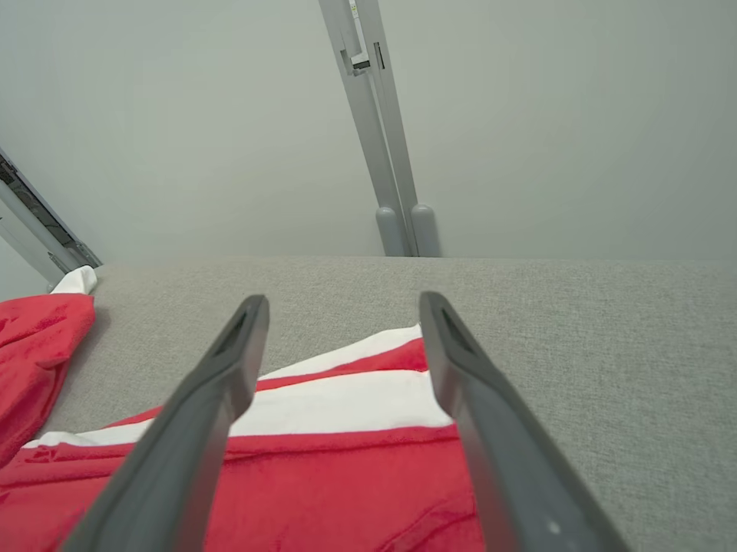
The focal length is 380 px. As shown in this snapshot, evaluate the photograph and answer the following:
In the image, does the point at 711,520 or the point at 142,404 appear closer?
the point at 711,520

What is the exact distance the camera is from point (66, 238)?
3.511ft

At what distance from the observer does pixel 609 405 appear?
0.224 meters

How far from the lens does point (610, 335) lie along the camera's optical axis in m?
0.260

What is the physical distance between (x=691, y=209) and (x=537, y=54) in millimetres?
311

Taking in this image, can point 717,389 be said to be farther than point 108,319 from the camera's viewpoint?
No

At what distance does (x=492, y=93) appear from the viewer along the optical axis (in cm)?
52.7

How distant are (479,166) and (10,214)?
3.707ft

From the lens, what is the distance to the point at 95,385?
13.28 inches

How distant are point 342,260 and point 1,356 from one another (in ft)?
1.213

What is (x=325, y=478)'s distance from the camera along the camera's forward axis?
0.673 ft

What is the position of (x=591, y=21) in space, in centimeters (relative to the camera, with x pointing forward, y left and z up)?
(44.5, -25.5, 29.2)

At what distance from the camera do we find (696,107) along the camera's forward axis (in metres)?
0.474

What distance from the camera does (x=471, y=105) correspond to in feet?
1.789

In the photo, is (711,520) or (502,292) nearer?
(711,520)

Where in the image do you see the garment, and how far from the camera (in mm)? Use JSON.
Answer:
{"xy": [331, 476], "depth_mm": 205}

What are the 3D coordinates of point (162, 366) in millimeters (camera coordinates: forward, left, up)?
(333, 190, -85)

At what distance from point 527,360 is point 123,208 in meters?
1.033
